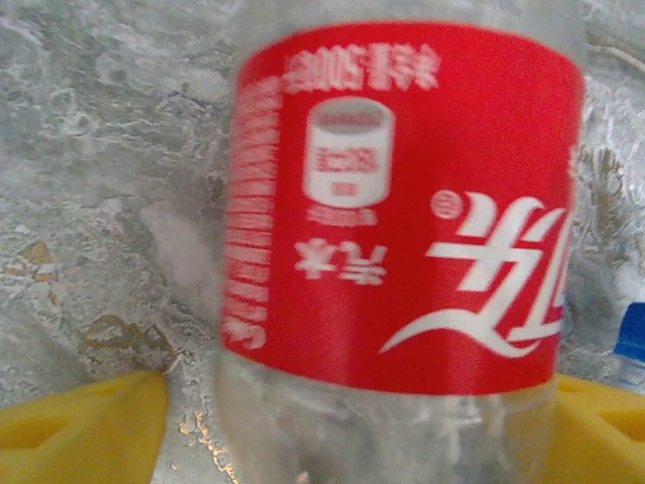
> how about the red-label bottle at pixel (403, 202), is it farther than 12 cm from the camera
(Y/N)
N
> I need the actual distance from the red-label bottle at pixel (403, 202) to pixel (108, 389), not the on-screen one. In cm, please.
Approximately 7.1 cm.
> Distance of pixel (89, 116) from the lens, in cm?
Looks like 9.0 cm.
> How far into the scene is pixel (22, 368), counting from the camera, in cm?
About 8.9 cm.
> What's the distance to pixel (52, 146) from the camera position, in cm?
The camera is 8.8 cm from pixel (52, 146).
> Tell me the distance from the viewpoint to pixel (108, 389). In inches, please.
I'd say 3.1 in.
